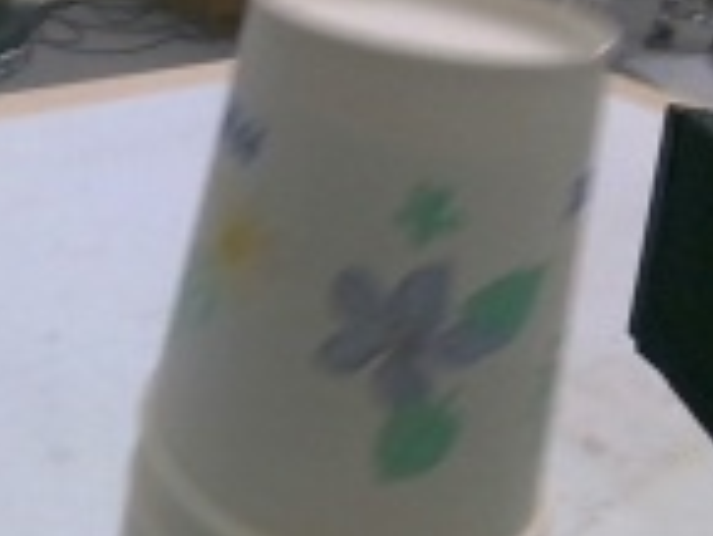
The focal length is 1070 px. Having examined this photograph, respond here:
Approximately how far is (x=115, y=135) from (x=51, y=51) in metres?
2.052

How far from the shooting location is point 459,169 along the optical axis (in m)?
0.146

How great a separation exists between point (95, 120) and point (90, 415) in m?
0.265

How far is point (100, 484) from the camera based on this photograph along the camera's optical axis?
13.33 inches

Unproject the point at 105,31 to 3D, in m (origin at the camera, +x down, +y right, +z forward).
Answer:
(-0.612, -0.648, 2.680)

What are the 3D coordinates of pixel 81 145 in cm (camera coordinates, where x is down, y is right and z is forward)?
(-6.5, -14.6, 55.4)

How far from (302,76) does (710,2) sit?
3.977m

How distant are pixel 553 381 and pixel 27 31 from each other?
1294 mm

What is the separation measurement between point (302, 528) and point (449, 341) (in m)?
0.037

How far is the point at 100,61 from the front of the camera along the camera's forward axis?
250.0cm

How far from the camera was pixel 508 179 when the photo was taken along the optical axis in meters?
0.150

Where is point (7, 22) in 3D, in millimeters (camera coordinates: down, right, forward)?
(-326, -462, 1347)

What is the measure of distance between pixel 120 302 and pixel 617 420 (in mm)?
194

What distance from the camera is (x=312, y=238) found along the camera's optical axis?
0.152 m

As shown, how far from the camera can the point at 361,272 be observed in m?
0.151

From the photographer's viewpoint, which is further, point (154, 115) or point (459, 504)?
point (154, 115)

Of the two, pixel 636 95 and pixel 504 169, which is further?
pixel 636 95

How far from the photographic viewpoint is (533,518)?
18.5 centimetres

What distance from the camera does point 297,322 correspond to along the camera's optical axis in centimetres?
15.6

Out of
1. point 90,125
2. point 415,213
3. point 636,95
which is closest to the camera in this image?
point 415,213

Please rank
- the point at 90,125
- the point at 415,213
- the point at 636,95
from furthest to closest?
the point at 636,95
the point at 90,125
the point at 415,213

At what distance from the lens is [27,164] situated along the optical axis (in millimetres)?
522
